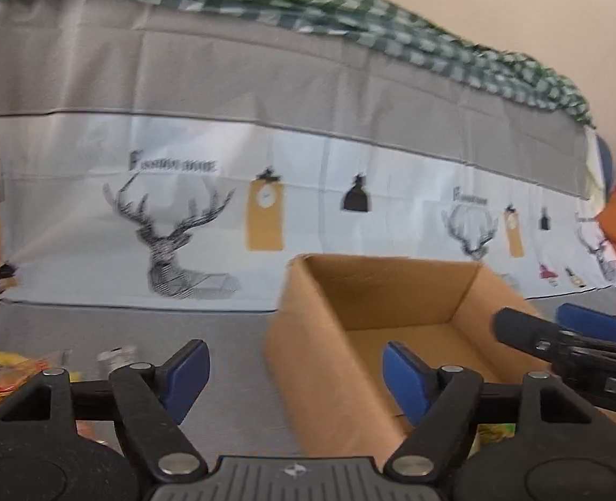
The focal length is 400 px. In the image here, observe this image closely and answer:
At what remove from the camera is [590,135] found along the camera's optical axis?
1109 millimetres

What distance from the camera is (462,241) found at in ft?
2.597

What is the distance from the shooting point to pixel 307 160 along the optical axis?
64.1cm

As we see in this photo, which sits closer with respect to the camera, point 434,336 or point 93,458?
point 93,458

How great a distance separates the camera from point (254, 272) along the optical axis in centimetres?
57.8

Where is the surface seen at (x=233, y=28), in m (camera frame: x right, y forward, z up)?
(-0.110, 0.527, 0.334)

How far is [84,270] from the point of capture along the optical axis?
0.462 m

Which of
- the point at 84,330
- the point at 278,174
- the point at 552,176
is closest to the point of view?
the point at 84,330

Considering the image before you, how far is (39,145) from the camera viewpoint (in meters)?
0.443

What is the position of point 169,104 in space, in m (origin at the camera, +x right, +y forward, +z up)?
(-0.198, 0.524, 0.211)

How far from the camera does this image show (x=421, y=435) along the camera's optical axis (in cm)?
7.0

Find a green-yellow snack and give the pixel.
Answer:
(497,433)

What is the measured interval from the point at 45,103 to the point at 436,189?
2.302 ft

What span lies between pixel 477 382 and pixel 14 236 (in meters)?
0.568

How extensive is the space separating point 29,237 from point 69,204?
0.076 meters

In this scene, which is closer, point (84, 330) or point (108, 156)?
point (84, 330)

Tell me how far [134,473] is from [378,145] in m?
0.695

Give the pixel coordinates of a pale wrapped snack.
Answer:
[117,356]

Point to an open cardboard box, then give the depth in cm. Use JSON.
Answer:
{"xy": [309, 350], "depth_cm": 33.5}

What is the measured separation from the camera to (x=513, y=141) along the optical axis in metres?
0.872
